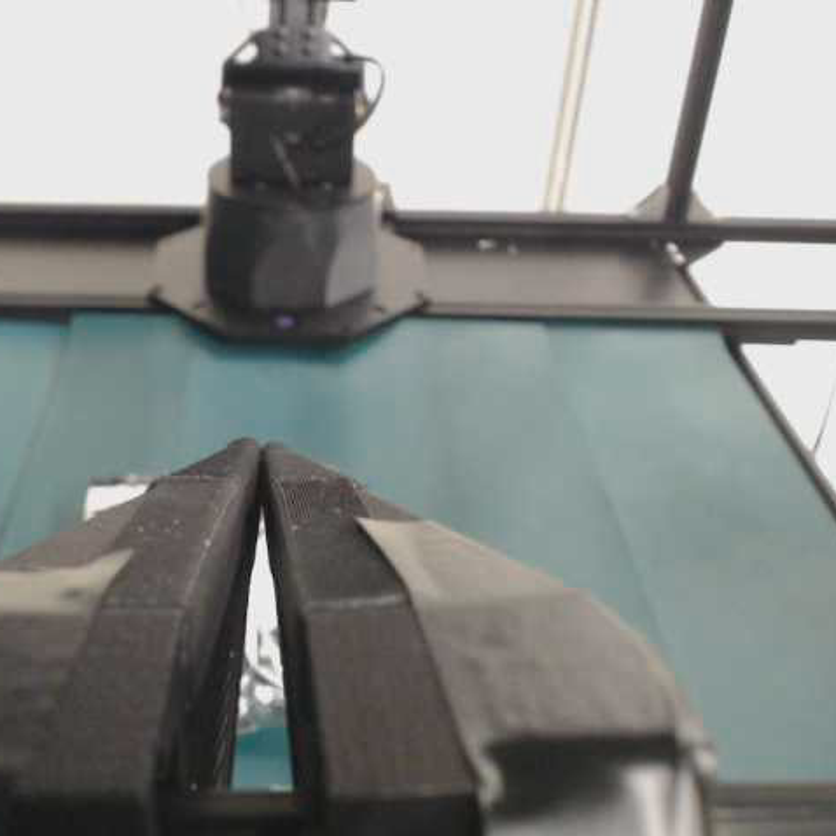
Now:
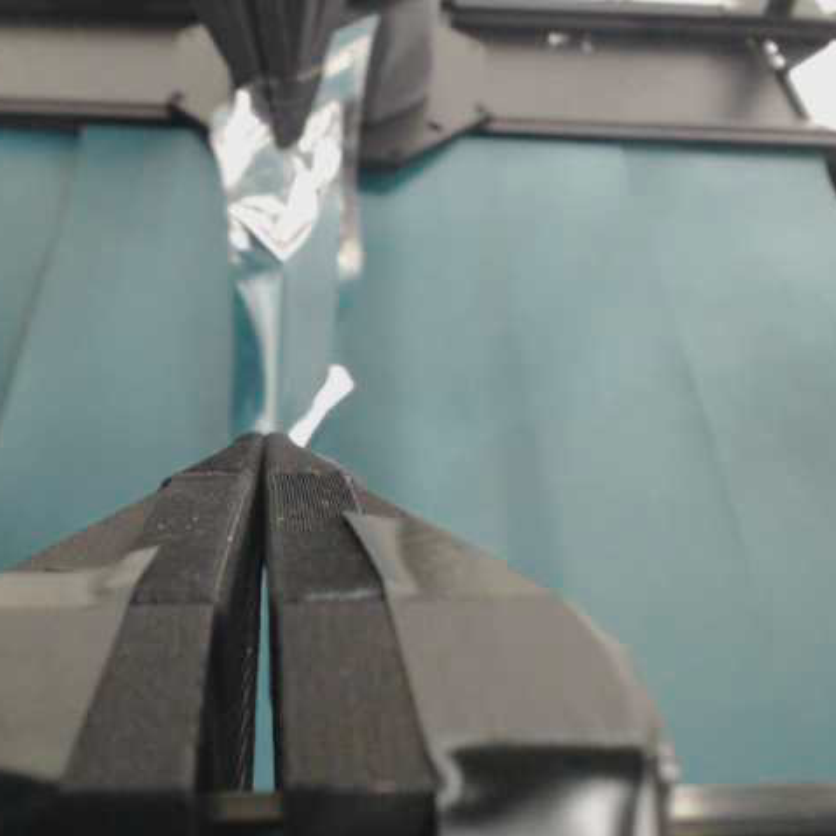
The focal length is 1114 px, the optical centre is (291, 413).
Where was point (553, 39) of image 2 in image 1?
[482, 244]
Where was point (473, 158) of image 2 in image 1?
[414, 334]
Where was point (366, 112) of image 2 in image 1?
[321, 296]
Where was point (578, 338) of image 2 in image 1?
[508, 471]
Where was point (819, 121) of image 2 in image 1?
[716, 303]
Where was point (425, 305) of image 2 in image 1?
[375, 447]
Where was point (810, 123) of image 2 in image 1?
[707, 304]
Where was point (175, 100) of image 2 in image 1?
[155, 292]
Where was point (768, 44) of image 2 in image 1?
[669, 245]
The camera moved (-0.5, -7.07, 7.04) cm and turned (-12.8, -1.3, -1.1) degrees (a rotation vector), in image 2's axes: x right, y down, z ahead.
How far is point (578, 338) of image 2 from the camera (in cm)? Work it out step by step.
In image 1: (508, 471)
Lens distortion: small
Corrected for the turn = (508, 471) rotated by (12.8, 1.3, 1.1) degrees = (539, 224)
Disparity in y = 224 - 338 = -114 px
Pixels from centre = 224 - 413 = -189 px
Depth = (focal length × move down - pixels from centre × move ahead) / disparity = (1114 × (-7.07) - (-189) × 7.04) / (-114) = (-7875.98 - (-1330.56)) / (-114) = -6545.42 / (-114) = 57.4 cm
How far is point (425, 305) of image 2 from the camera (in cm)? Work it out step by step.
In image 1: (375, 447)
Lens distortion: small
Corrected for the turn = (375, 447) rotated by (12.8, 1.3, 1.1) degrees = (404, 197)
Disparity in y = 197 - 305 = -108 px
Pixels from centre = 197 - 413 = -216 px
Depth = (focal length × move down - pixels from centre × move ahead) / disparity = (1114 × (-7.07) - (-216) × 7.04) / (-108) = (-7875.98 - (-1520.64)) / (-108) = -6355.34 / (-108) = 58.8 cm
